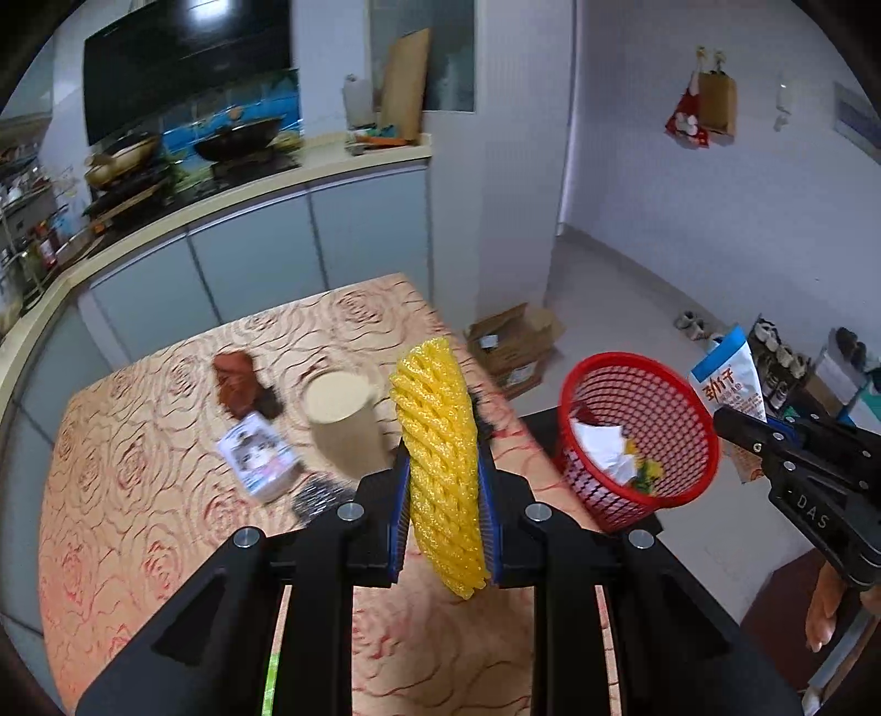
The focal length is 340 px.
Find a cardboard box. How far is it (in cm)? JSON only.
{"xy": [512, 344], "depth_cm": 106.3}
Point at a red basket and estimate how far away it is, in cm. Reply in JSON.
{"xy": [631, 391], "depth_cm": 40.2}
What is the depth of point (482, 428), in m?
0.265
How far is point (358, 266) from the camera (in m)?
1.041
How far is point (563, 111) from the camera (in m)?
0.711
